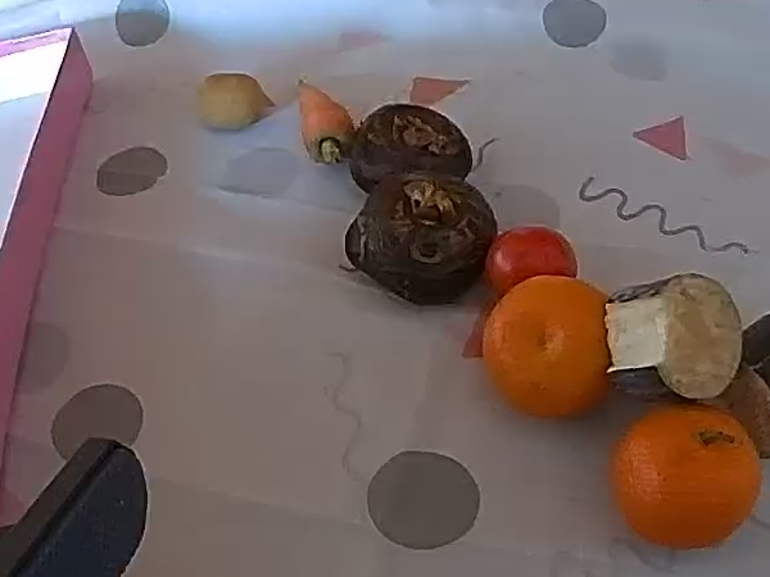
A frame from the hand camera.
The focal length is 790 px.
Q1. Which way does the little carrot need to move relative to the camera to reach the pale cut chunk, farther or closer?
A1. closer

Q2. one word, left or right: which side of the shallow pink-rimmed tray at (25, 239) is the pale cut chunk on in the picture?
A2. right

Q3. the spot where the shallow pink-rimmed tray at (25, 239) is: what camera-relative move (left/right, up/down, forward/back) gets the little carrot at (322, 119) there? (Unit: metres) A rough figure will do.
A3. left by 0.10 m, down by 0.05 m, back by 0.06 m

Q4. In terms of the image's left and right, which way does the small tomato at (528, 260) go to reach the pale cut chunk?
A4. right

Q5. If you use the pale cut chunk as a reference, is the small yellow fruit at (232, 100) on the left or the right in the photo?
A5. left

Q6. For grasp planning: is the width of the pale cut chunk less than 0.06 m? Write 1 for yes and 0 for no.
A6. 1

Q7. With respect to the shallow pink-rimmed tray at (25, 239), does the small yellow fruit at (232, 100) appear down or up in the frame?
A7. up

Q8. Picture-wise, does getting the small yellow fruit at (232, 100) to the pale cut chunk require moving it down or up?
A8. down

